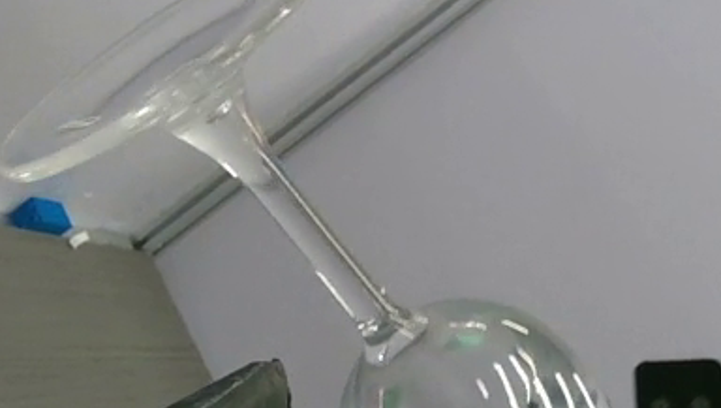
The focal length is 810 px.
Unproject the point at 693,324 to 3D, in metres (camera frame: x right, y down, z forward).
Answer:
(0.340, 0.122, 0.782)

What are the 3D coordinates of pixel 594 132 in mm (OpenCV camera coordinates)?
(254, -79, 865)

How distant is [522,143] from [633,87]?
13.6cm

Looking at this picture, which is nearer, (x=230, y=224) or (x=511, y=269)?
(x=511, y=269)

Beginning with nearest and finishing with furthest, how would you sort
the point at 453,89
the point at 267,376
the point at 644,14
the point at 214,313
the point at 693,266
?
the point at 267,376, the point at 693,266, the point at 644,14, the point at 453,89, the point at 214,313

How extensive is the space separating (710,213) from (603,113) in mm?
160

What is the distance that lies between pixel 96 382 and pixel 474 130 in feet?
1.532

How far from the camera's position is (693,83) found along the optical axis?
0.827m

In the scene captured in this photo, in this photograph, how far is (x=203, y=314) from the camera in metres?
1.023

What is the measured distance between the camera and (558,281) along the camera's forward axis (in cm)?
85.3

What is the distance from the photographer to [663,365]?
0.337m

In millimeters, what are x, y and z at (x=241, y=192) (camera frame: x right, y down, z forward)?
(-140, -12, 1046)

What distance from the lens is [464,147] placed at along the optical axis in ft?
3.047

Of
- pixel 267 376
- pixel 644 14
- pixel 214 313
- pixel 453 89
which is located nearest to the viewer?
pixel 267 376

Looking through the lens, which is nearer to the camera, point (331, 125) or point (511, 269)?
point (511, 269)

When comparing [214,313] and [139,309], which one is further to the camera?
[214,313]

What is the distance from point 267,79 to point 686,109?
452 mm

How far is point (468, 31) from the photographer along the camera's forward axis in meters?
0.953

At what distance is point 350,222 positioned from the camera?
3.199ft

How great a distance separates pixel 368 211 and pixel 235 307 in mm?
205

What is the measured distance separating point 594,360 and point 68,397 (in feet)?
1.657

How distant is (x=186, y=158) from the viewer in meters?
0.989

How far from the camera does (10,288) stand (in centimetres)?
82.2
